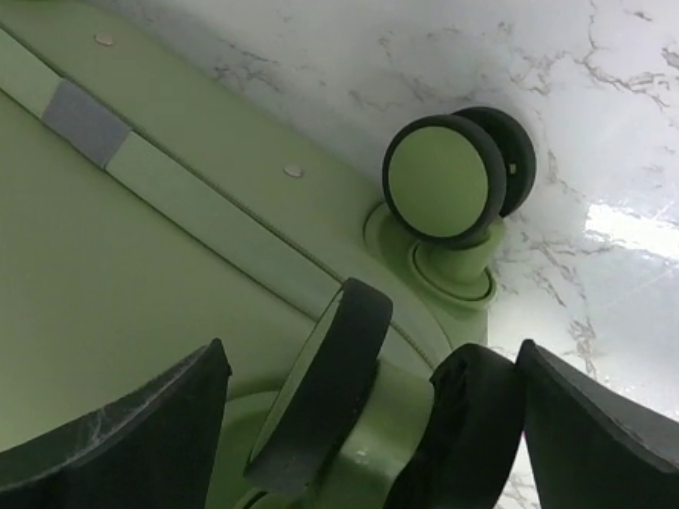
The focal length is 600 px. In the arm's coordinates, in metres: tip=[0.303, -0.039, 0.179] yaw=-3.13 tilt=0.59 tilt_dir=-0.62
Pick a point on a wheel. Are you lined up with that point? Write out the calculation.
Wheel: pixel (419, 442)
Spot straight below the gripper: (370, 358)
Error right in the image ≈ 0.020 m
Error up in the image ≈ -0.009 m
Image right, in the arm's axes = (cos(yaw), sin(yaw)) = (cos(-3.13), sin(-3.13)) = (-1.000, -0.012)
Image up, in the arm's axes = (-sin(yaw), cos(yaw)) = (0.012, -1.000)
Move = error right × image right + error up × image up = 0.020 × (-1.000, -0.012) + (-0.009) × (0.012, -1.000) = (-0.020, 0.009) m
Goal = tip + move = (0.303, -0.039) + (-0.020, 0.009) = (0.283, -0.030) m
Distance to move = √((-0.020)² + 0.009²) = 0.022 m
Lined up (within 0.02 m)? 0.022 ≥ 0.02, so no
